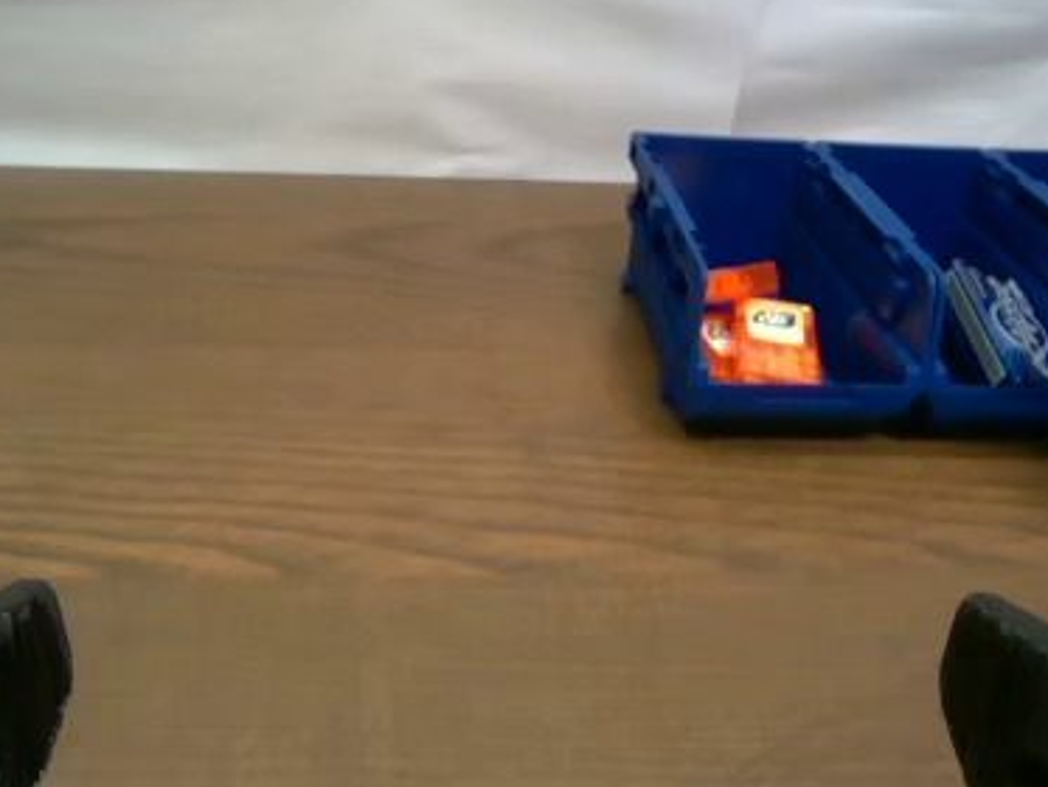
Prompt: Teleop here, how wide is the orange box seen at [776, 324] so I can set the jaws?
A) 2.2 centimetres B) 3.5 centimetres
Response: B) 3.5 centimetres

